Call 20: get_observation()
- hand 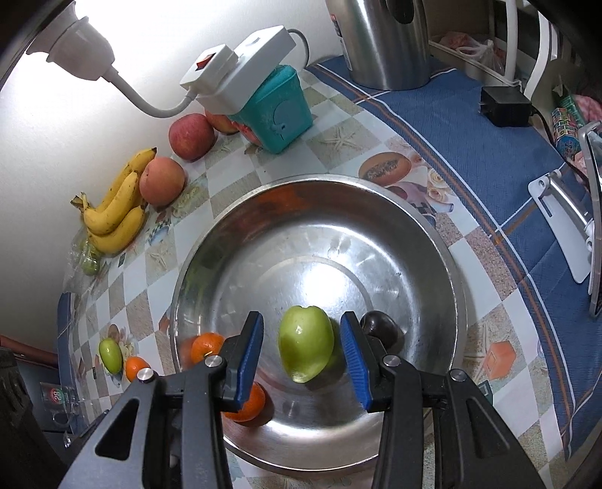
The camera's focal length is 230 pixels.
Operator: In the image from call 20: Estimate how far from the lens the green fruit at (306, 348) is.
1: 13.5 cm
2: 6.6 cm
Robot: 1
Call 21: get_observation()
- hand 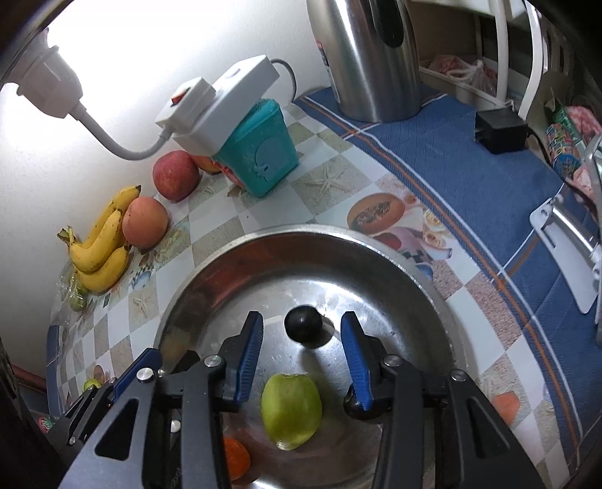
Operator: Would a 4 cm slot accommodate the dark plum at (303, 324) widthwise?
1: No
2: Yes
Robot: 2
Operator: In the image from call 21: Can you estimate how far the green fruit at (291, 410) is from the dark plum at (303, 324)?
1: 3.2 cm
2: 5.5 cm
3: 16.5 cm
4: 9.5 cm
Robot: 2
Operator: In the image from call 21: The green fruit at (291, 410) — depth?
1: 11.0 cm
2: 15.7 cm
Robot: 1
